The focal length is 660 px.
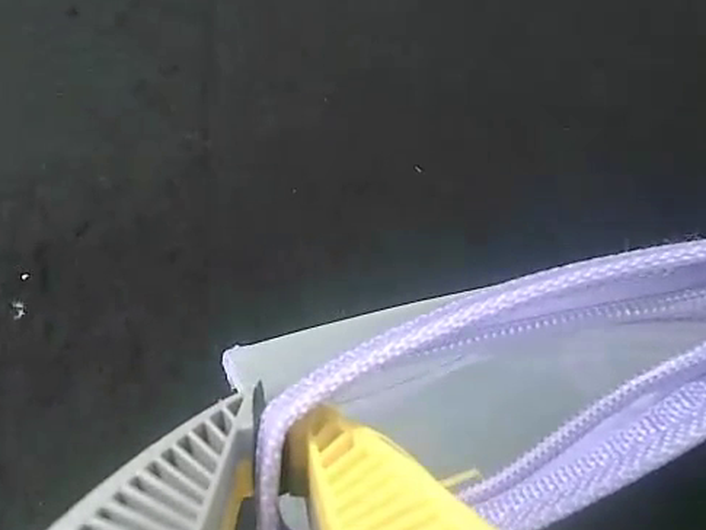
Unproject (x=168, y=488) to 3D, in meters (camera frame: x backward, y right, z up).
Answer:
(-0.093, -0.026, -0.032)

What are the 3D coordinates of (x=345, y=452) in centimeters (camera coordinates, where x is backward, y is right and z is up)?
(-10.6, -0.1, -3.0)

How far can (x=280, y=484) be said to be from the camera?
0.116m

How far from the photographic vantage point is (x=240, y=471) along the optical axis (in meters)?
0.109

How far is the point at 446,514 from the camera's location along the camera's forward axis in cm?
8.8

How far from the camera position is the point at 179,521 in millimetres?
87

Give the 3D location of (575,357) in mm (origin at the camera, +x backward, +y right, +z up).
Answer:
(-159, 53, -22)

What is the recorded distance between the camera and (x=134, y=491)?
91 millimetres

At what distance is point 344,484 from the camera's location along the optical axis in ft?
0.321

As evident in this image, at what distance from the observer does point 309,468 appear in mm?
107

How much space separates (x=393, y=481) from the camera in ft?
0.317

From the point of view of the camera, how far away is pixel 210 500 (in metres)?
0.092
